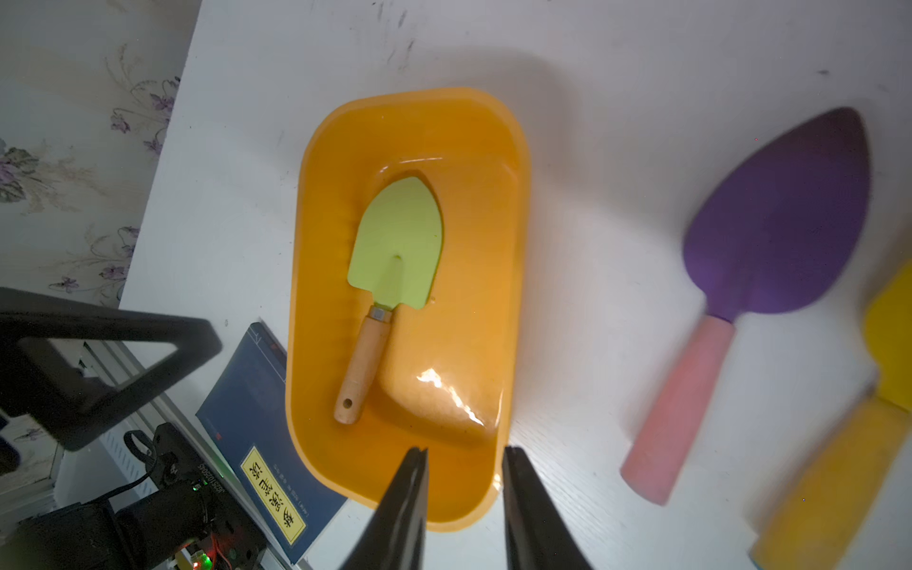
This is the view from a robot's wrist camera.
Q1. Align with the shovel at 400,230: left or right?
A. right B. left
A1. B

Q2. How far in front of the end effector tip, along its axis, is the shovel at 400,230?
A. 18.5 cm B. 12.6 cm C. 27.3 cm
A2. A

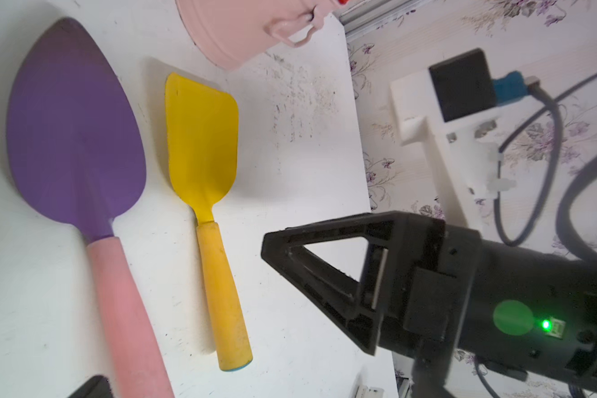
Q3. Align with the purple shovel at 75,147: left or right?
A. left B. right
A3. A

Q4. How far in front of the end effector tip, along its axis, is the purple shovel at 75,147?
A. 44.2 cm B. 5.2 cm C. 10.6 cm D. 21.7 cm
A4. C

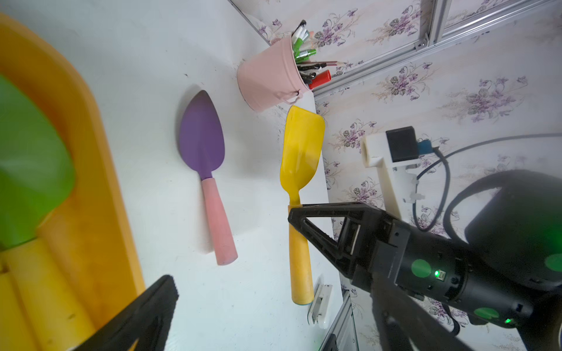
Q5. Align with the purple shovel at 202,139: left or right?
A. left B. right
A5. A

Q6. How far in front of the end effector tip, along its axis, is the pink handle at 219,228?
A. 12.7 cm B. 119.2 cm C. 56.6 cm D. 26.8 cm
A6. A

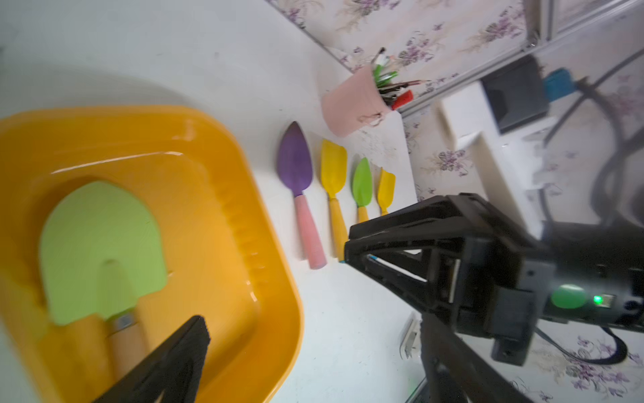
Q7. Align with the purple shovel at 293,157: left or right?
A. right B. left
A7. B

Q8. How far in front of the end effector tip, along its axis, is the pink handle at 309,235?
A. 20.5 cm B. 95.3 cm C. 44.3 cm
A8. A

